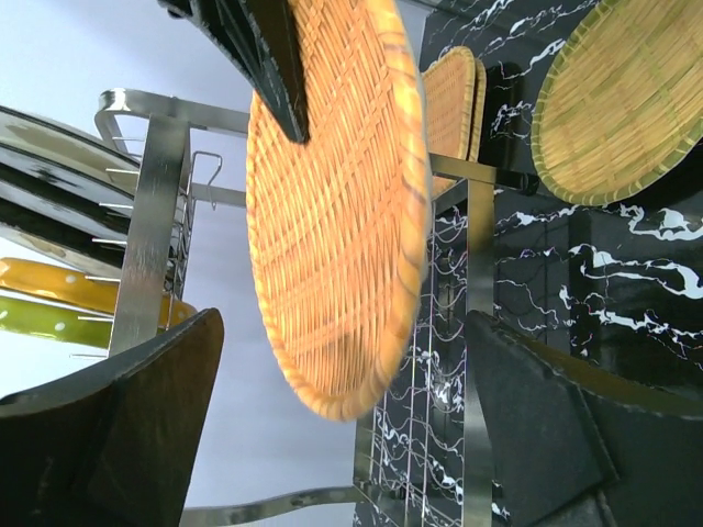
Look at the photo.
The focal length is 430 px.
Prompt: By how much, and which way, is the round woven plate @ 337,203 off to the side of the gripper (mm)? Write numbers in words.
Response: Five millimetres to the left

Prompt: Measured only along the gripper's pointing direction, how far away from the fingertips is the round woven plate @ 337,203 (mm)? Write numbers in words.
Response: Fifty-five millimetres

